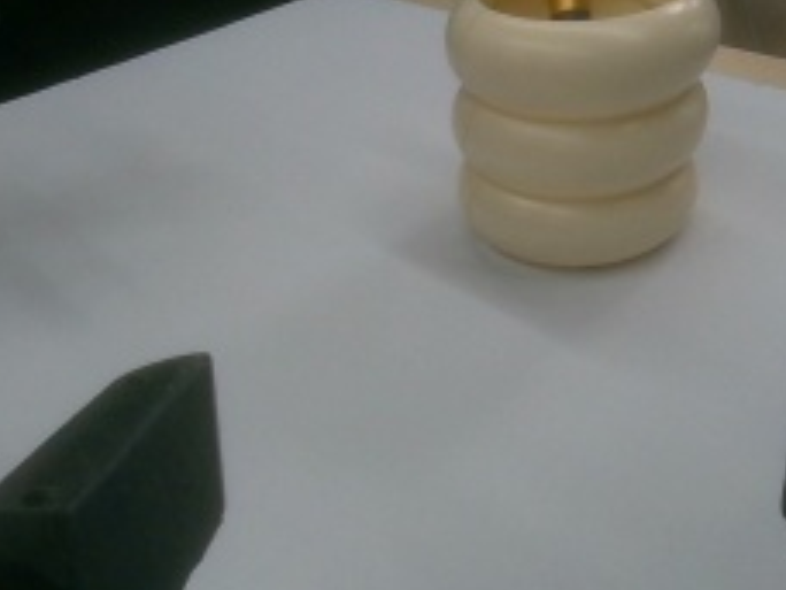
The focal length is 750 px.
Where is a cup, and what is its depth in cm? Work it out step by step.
Pixel: (584, 98)
Edges: (456, 112), (704, 112)
Size in pixels = 704 - 456 = 248 px
True size ~ 9.3 cm
Depth = focal length * true size / size in pixels = 750 * 9.3 / 248 = 28.1 cm
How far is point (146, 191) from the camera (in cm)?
39.8
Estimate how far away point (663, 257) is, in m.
0.313
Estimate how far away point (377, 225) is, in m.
0.350
